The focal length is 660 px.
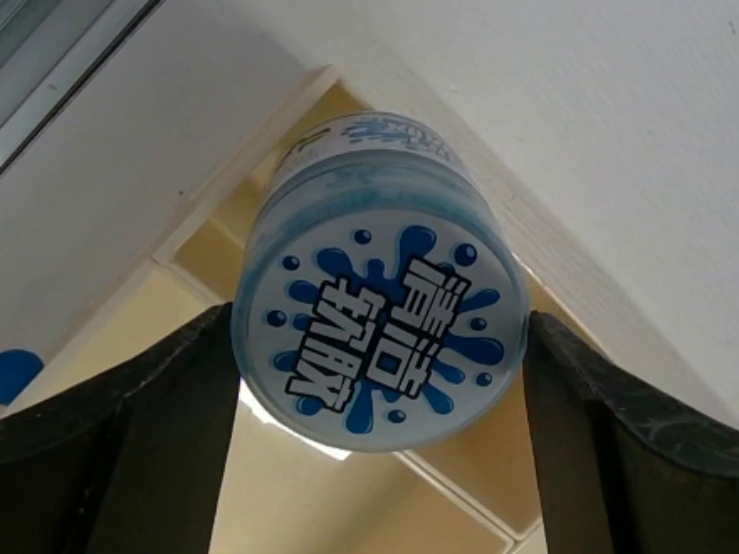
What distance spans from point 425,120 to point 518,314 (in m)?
0.145

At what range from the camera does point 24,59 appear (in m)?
0.246

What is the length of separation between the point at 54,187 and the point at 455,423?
0.182 m

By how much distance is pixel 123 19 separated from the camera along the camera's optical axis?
0.792 feet

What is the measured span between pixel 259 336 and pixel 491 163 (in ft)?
0.547

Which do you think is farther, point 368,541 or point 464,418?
point 368,541

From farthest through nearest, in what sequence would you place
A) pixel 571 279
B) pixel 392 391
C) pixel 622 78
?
pixel 571 279 > pixel 622 78 > pixel 392 391

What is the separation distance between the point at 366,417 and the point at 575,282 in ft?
0.591

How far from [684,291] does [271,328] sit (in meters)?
0.244

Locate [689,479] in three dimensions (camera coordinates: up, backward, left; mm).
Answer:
(-18, -57, -28)

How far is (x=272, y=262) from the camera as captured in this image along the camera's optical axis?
0.131 m

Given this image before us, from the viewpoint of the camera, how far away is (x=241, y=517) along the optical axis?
30.2 cm

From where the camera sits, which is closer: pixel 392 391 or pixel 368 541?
pixel 392 391

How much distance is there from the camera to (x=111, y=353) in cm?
27.0

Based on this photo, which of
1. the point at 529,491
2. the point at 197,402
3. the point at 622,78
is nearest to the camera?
the point at 197,402

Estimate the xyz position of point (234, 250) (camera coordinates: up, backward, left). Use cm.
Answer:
(0.8, -20.3, 4.1)

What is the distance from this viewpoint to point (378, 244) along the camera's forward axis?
13.0cm

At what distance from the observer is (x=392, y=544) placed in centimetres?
29.5

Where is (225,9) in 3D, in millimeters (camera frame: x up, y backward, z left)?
(99, -241, 53)

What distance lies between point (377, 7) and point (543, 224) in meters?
0.115

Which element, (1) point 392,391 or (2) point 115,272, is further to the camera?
(2) point 115,272

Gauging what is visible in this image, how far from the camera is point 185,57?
244 mm

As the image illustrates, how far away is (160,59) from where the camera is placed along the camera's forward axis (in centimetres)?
24.3
